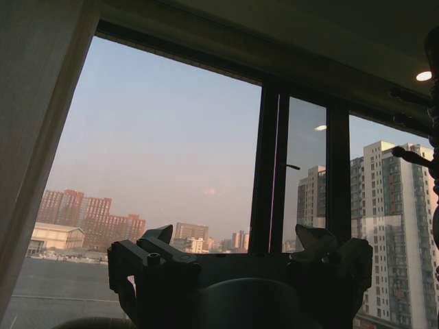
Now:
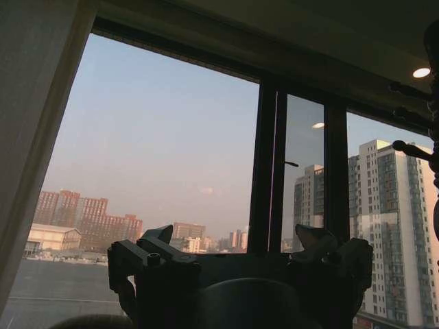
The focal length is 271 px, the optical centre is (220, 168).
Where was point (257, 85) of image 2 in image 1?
[259, 87]
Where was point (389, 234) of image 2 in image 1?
[393, 236]
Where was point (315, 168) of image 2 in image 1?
[318, 169]
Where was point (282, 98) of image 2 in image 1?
[284, 100]
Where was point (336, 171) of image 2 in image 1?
[339, 172]
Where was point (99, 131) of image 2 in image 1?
[102, 132]
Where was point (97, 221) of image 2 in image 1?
[101, 221]
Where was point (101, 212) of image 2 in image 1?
[105, 212]
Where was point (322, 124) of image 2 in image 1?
[324, 126]
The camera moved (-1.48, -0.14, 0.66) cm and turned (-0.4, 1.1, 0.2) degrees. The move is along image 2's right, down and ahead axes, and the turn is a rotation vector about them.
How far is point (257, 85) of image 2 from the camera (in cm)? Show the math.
In image 1: (259, 87)
Lens distortion: small
With the camera's turn undone = (259, 87) rotated by (0.4, -1.1, -0.2) degrees = (253, 85)
Disparity in x = 253 - 257 = -4 px, too small to triangulate
Estimated depth: about 127.2 cm
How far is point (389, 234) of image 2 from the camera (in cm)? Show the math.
In image 1: (393, 236)
Lens distortion: small
With the camera's turn undone = (393, 236) rotated by (0.4, -1.1, -0.2) degrees = (386, 233)
Disparity in x = 386 - 389 = -3 px, too small to triangulate
Estimated depth: about 134.0 cm
